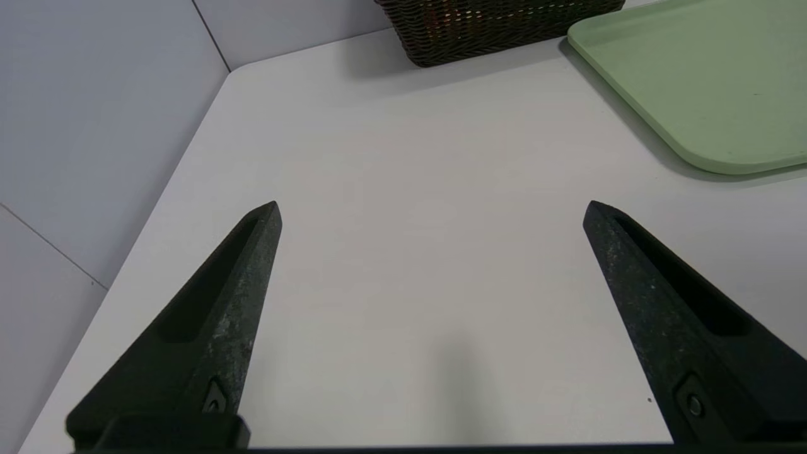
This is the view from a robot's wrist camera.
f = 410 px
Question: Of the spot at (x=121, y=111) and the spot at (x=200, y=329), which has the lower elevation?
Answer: spot at (x=121, y=111)

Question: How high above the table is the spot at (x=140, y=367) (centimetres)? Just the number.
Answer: 15.1

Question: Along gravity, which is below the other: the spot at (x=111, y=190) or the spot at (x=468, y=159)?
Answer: spot at (x=468, y=159)

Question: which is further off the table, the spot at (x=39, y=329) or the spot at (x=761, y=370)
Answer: spot at (x=761, y=370)

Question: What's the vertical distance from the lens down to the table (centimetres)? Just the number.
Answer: 20.5

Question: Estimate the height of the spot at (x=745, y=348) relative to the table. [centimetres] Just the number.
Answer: 12.9

